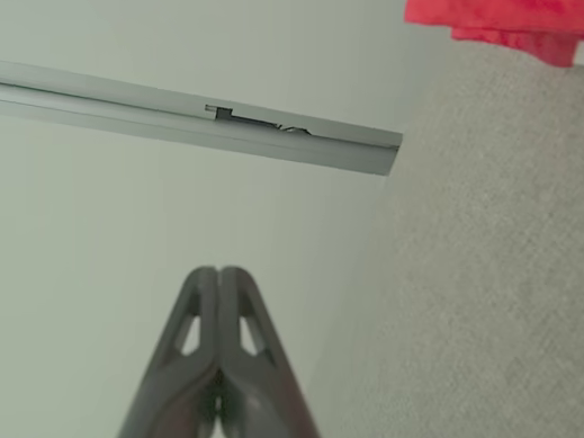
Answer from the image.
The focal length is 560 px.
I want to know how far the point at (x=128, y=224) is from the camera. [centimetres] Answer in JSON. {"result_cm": 77.9}
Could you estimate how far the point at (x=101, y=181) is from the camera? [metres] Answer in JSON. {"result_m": 0.736}
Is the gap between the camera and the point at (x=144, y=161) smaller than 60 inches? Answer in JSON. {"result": true}
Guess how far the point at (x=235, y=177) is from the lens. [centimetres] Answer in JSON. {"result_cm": 75.4}
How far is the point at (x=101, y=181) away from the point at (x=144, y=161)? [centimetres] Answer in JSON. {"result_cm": 6.9}
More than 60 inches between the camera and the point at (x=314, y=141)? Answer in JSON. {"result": false}
